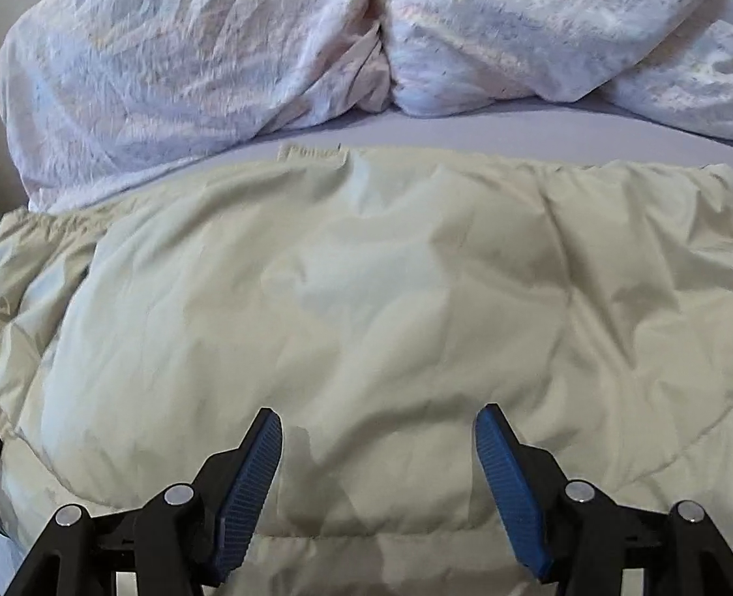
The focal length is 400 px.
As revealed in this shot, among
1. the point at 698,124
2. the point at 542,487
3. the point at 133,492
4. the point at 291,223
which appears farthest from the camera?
the point at 698,124

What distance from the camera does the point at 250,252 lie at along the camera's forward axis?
158 millimetres

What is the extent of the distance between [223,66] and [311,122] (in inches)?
4.43

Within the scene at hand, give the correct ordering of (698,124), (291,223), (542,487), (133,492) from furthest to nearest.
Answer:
1. (698,124)
2. (291,223)
3. (133,492)
4. (542,487)

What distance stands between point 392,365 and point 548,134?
29.2 cm

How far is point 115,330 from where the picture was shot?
0.153m

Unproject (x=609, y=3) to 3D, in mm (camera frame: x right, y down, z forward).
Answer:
(205, -257, 229)

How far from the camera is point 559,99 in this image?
31.8cm

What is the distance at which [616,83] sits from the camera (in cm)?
29.3

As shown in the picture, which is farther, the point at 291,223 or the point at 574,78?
the point at 574,78

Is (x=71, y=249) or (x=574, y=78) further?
(x=574, y=78)

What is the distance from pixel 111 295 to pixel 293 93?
10.78 inches

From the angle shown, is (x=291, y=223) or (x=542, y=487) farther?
(x=291, y=223)

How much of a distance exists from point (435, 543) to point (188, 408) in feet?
0.304

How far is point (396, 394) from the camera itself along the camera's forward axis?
0.387ft

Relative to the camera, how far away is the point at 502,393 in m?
0.120

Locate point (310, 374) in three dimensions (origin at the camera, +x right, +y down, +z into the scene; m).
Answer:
(-0.018, 0.024, 0.127)

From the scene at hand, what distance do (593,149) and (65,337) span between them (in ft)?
1.289

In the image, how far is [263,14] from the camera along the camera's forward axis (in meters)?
0.314

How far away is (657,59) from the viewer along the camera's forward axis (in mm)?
255

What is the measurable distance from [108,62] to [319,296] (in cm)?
42.2

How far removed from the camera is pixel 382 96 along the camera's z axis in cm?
35.7

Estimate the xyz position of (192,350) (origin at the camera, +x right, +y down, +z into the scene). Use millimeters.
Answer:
(-62, 18, 133)
